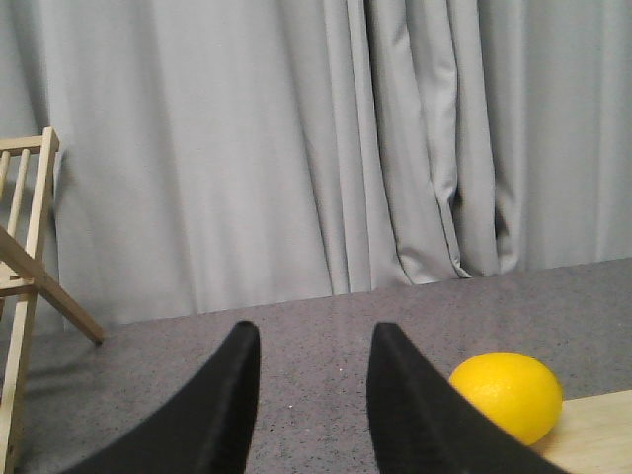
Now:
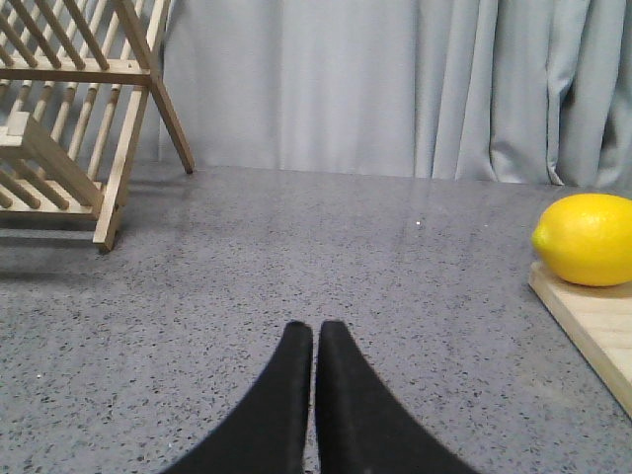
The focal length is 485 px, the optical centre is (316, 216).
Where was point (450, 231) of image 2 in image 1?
hidden
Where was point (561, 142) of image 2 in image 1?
[460, 239]
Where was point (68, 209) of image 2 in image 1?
out of view
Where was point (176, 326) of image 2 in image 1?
out of view
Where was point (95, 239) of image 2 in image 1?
out of view
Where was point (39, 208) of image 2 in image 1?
out of view
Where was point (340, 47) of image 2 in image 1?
[236, 187]
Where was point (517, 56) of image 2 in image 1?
[403, 172]
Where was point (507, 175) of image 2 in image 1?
[419, 276]
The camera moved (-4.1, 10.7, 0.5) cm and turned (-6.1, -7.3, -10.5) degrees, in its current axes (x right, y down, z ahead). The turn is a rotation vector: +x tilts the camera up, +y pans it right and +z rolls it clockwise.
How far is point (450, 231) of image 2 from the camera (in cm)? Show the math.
In image 1: hidden, so can't triangulate
Depth: about 49.5 cm
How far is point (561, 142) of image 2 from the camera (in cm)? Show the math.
In image 1: (460, 239)
Lens distortion: small
With the camera's turn undone = (460, 239) rotated by (6.1, 7.3, 10.5) degrees = (527, 220)
Parallax in y = 220 - 142 = 78 px
Pixels from centre = 220 - 216 = 4 px
Depth = (focal length * move down - pixels from centre * move ahead) / parallax = (485 * 10.7 - 4 * 0.5) / 78 = (5189.5 - 2) / 78 = 5187.5 / 78 = 66.5 cm
